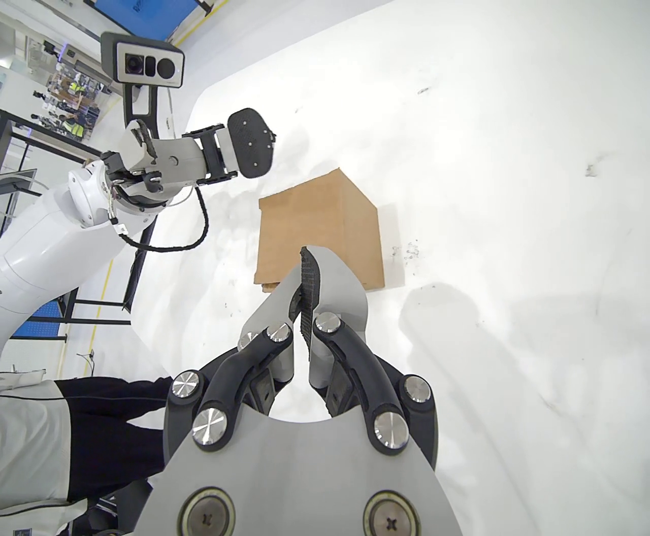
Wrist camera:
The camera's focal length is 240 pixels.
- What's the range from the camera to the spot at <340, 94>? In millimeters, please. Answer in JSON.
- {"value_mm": 302}
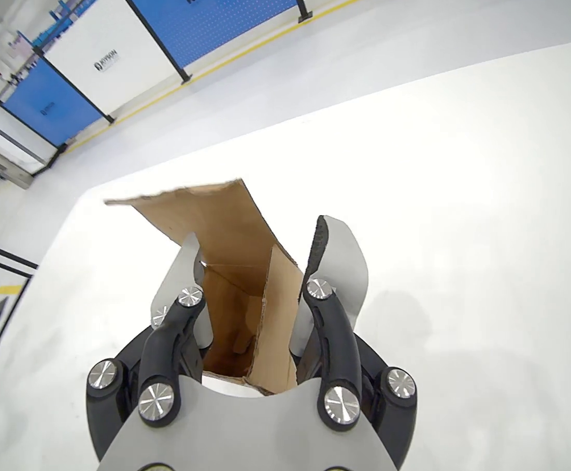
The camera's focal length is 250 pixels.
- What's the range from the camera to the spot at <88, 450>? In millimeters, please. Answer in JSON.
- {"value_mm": 244}
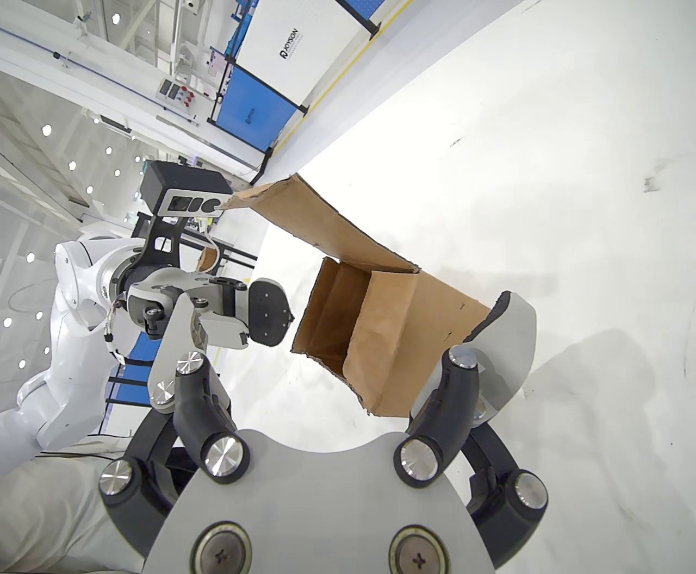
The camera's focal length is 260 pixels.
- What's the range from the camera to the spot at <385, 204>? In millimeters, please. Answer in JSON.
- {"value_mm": 315}
